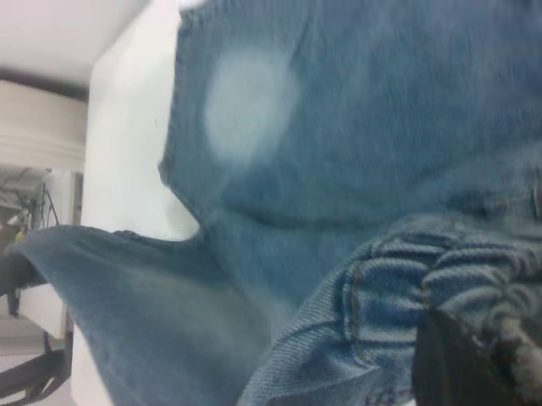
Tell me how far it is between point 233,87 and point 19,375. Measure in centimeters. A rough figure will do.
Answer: 174 cm
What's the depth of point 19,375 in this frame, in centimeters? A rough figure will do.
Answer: 182 cm
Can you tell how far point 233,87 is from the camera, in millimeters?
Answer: 458 mm
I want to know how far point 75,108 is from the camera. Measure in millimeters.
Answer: 986 mm
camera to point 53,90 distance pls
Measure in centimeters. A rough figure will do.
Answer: 106 cm
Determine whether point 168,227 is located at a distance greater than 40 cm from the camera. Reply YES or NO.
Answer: YES
